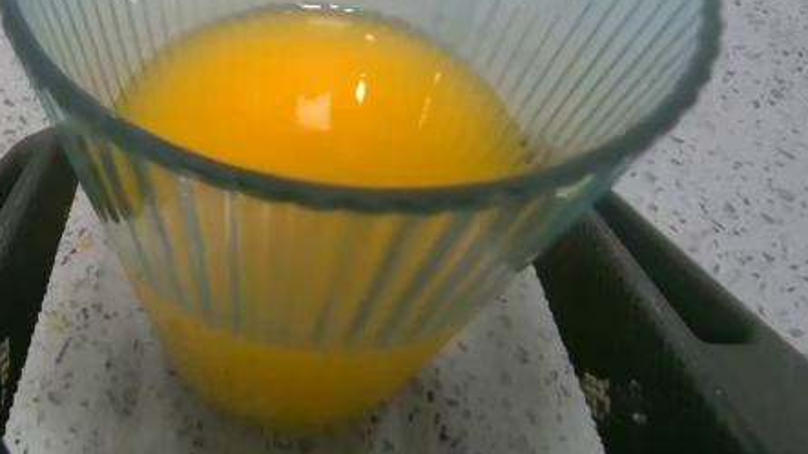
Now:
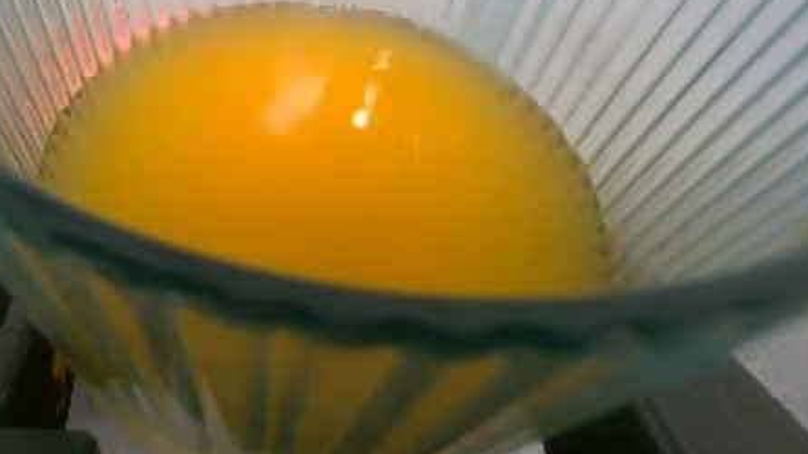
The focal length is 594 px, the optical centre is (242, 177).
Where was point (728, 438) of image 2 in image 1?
on the gripper
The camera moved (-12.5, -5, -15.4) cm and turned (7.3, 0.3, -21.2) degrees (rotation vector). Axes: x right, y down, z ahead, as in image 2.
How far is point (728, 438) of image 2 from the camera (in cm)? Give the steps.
Match in image 1: it moves with the camera, so can't triangulate
Estimated depth ~ 6.5 cm
